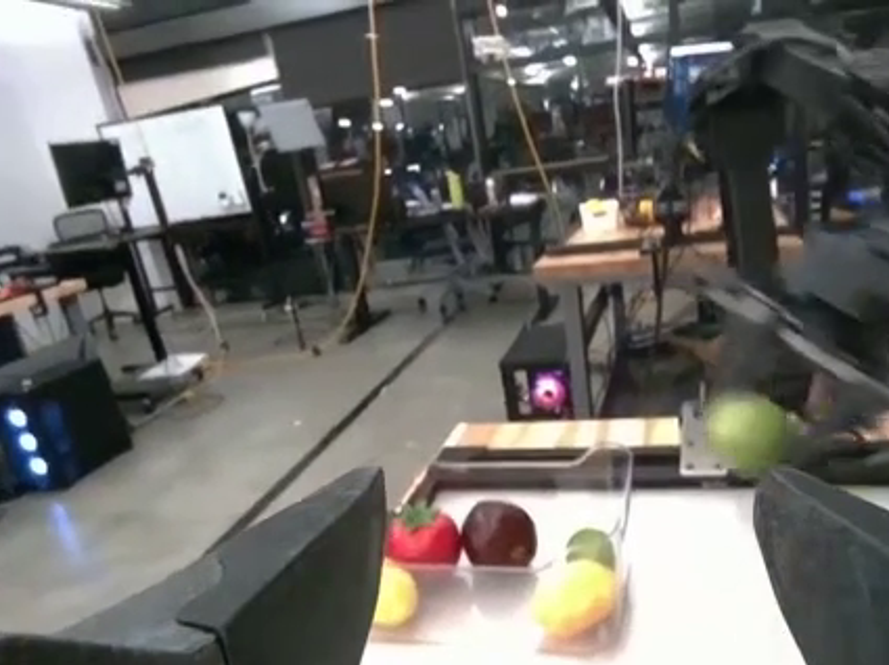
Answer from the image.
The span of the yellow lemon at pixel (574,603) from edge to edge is 7.0 cm.
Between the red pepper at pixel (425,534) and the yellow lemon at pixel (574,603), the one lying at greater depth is the red pepper.
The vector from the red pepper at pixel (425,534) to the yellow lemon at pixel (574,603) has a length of 15.6 cm.
